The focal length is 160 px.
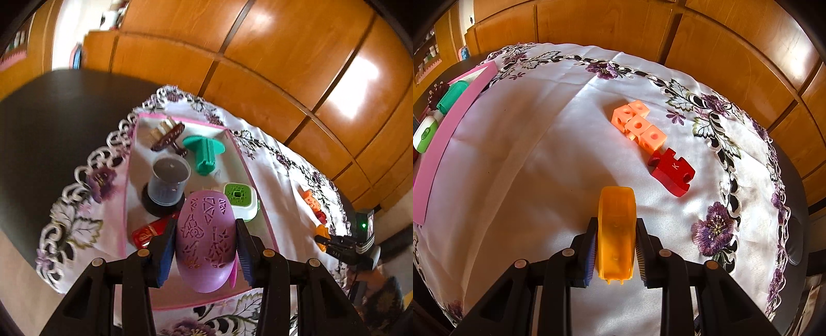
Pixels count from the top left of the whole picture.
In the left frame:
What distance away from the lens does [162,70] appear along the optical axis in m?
0.436

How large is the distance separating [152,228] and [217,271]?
0.090 m

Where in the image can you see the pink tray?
(260, 207)

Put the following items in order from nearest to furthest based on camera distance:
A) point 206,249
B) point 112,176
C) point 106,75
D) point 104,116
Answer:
point 206,249, point 112,176, point 104,116, point 106,75

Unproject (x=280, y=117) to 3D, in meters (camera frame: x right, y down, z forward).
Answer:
(0.275, -0.230, 0.501)

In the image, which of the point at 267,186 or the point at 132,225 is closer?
the point at 132,225

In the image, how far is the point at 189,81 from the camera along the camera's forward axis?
45.8cm

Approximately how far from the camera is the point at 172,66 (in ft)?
1.381

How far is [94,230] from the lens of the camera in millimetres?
145

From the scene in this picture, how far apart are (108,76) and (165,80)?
0.212 meters

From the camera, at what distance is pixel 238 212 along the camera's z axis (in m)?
0.190

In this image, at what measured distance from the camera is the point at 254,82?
42.9cm

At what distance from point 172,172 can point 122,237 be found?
96 millimetres

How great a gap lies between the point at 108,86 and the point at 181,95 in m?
0.231

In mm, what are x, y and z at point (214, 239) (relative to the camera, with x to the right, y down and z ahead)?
(6, 36, 93)

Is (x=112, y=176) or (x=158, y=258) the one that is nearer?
(x=158, y=258)

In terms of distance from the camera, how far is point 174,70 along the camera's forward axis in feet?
1.420

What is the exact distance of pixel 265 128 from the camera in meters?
0.545
